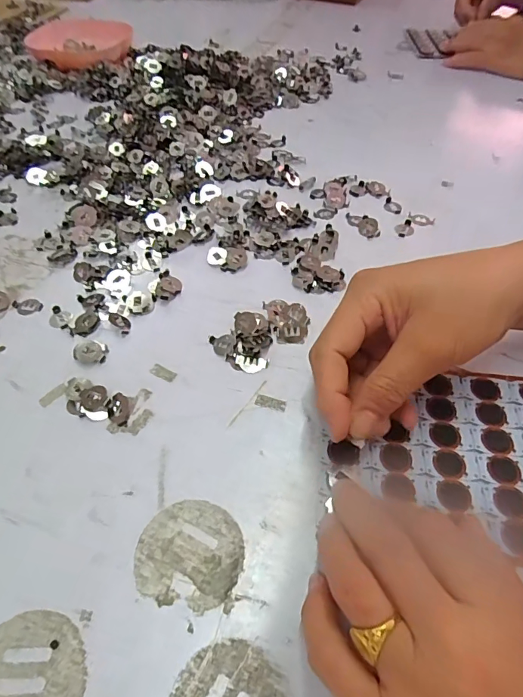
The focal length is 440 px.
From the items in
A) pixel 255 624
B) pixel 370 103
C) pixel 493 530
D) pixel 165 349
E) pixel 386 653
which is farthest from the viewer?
pixel 370 103

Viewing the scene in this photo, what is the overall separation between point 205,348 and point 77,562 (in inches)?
5.82

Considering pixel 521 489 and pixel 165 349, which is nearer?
pixel 521 489

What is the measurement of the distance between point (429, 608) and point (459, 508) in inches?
3.26

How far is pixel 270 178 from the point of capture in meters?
0.437

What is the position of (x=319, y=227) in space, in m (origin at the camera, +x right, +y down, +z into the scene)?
(0.051, -0.107, 0.387)

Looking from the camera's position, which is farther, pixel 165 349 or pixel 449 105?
pixel 449 105

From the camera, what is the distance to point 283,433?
0.264 meters

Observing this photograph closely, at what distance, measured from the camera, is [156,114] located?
489 mm

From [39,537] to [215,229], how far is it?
26.7 centimetres

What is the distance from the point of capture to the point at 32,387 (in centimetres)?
28.7

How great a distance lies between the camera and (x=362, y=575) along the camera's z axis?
7.07 inches

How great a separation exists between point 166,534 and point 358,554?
101mm

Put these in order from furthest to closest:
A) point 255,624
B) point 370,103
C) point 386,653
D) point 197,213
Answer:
point 370,103 → point 197,213 → point 255,624 → point 386,653

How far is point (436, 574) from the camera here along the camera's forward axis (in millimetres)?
176

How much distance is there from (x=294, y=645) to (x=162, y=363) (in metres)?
0.180

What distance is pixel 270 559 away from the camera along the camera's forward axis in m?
0.222

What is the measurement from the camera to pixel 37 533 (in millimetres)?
233

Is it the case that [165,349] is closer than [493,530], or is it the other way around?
[493,530]

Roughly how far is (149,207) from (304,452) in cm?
27.3

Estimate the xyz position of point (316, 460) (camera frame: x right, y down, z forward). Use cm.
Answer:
(3.2, 6.5, 25.4)

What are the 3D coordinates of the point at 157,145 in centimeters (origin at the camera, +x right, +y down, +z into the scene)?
(-11.0, -21.4, 46.0)

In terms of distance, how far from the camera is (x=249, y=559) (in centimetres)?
22.2
